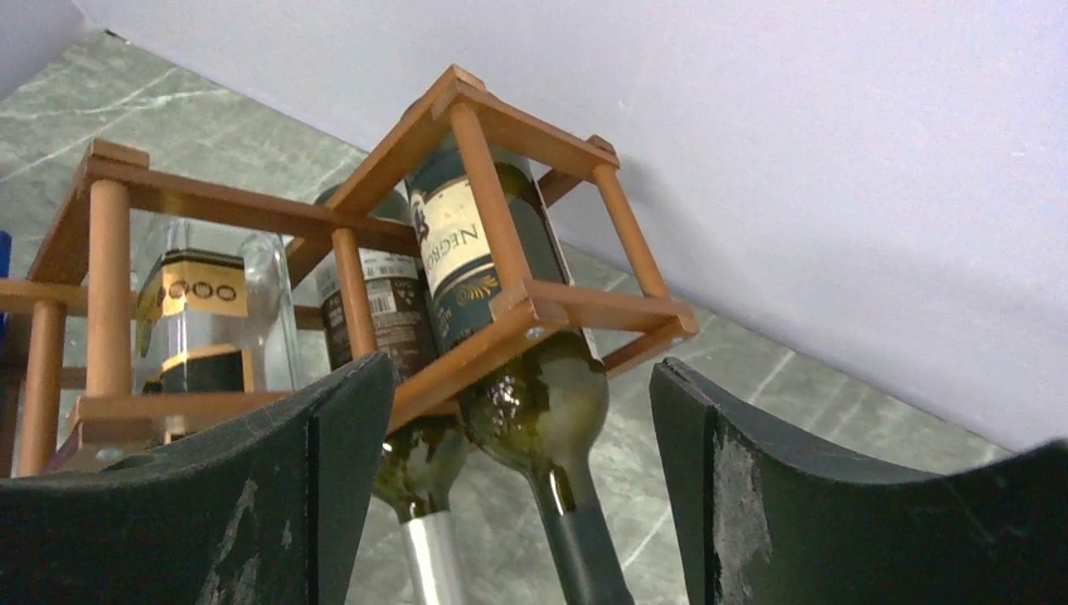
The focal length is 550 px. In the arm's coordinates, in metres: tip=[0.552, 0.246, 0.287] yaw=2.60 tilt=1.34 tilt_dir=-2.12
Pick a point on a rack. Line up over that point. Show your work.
Rack: at (116, 419)
Spot straight below the gripper: (524, 452)
Offset right in the picture ≈ -0.140 m
Offset up in the picture ≈ -0.005 m, ignoring height (the point only appears above the landing spot because of the viewpoint)
Picture right, in the arm's axes = (cos(yaw), sin(yaw)) = (cos(2.60), sin(2.60)) = (-0.857, 0.516)
Picture up, in the arm's axes = (-sin(yaw), cos(yaw)) = (-0.516, -0.857)
Move = offset right × picture right + offset up × picture up = -0.140 × (-0.857, 0.516) + (-0.005) × (-0.516, -0.857) = (0.123, -0.068) m
Target = tip + move = (0.552, 0.246) + (0.123, -0.068) = (0.675, 0.178) m
Length of the move = √(0.123² + (-0.068)²) = 0.141 m
Lined up to begin with (within 0.02 m)? 0.141 ≥ 0.02, so no
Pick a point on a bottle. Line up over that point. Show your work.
Bottle: at (535, 406)
Spot straight below the gripper: (524, 452)
Offset right in the picture ≈ 0.005 m
Offset up in the picture ≈ 0.018 m
Picture right, in the arm's axes = (cos(yaw), sin(yaw)) = (cos(2.60), sin(2.60)) = (-0.857, 0.516)
Picture up, in the arm's axes = (-sin(yaw), cos(yaw)) = (-0.516, -0.857)
Move = offset right × picture right + offset up × picture up = 0.005 × (-0.857, 0.516) + 0.018 × (-0.516, -0.857) = (-0.014, -0.013) m
Target = tip + move = (0.552, 0.246) + (-0.014, -0.013) = (0.538, 0.233) m
Length of the move = √((-0.014)² + (-0.013)²) = 0.019 m
Lined up to begin with (within 0.02 m)? 0.019 < 0.02, so yes
